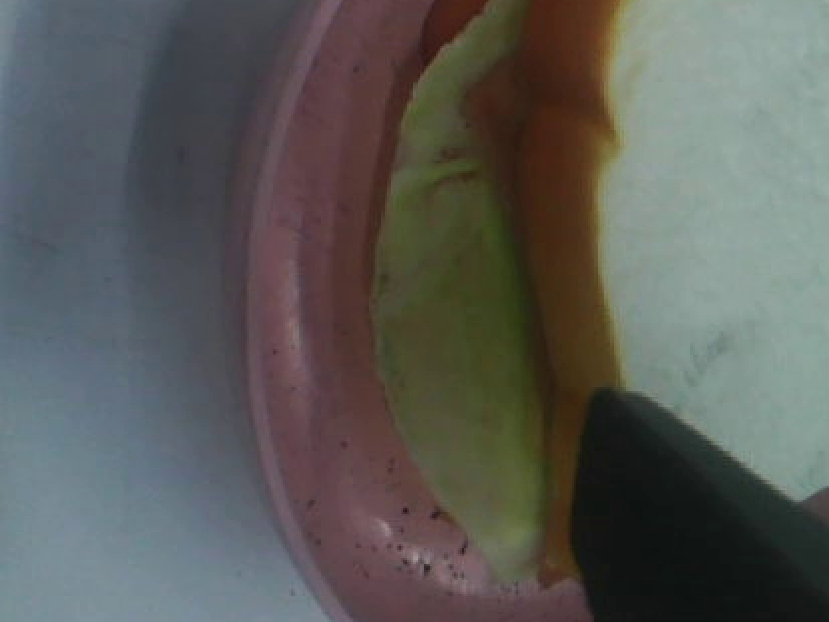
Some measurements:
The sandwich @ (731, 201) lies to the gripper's right.
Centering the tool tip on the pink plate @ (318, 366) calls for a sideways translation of 0.007 meters to the right.
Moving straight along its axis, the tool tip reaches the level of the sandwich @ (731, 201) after 0.078 meters.
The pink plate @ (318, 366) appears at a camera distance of 0.207 meters.
